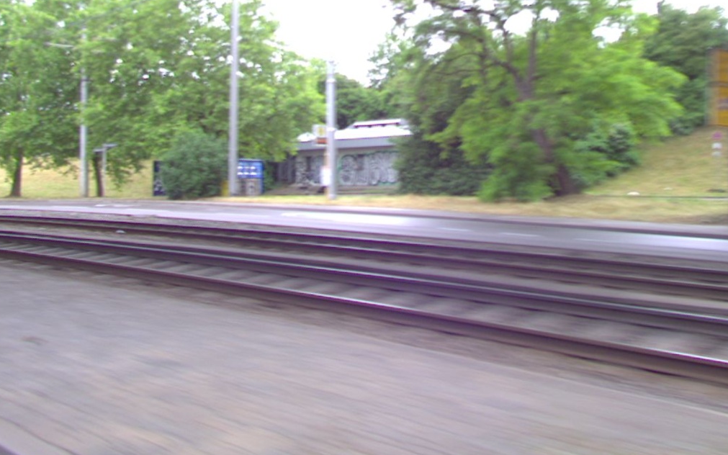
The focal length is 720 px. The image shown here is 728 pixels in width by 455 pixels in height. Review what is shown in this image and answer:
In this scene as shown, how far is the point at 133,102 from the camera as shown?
41.2m

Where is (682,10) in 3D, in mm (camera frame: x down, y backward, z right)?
(-13465, -44646, 20391)

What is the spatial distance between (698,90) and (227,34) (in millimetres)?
28695

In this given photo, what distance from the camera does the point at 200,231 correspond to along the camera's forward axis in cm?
1855

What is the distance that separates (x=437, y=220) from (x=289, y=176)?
35332 mm

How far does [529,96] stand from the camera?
28.8 m

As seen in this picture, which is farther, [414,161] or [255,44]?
[414,161]

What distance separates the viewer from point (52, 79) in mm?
45527

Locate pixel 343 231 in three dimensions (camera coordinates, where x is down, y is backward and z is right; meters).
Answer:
(0.09, -18.06, -0.52)

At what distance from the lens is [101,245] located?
15.3m

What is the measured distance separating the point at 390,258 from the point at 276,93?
28.7m

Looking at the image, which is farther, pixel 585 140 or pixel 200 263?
pixel 585 140

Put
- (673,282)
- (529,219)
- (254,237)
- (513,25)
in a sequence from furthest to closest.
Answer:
(513,25) > (529,219) > (254,237) > (673,282)

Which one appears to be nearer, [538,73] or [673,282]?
[673,282]

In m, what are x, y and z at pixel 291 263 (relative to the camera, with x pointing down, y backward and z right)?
(0.55, -11.56, -1.15)

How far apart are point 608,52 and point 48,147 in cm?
4068

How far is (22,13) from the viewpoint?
48.2m

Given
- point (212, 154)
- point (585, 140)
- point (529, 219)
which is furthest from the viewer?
point (585, 140)

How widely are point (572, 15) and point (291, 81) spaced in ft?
70.8

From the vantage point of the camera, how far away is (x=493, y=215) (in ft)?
80.2

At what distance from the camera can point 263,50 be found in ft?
129

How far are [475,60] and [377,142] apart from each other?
13745mm

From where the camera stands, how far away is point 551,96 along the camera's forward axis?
3089cm
